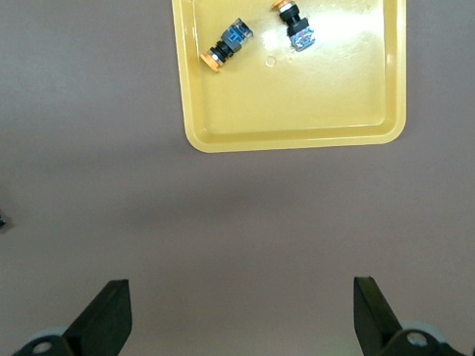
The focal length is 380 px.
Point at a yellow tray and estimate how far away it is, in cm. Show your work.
Pixel: (338, 91)
Opposite edges: (179, 63), (404, 48)
Size in the image = √((404 − 179)² + (63 − 48)²) = 225 px
Real size ≈ 33.0 cm
Depth = focal length × real size / size in the image = 380 × 33.0 / 225 = 55.7 cm
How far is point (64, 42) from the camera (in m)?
0.59
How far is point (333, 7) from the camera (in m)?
0.56
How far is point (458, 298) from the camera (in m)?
0.63
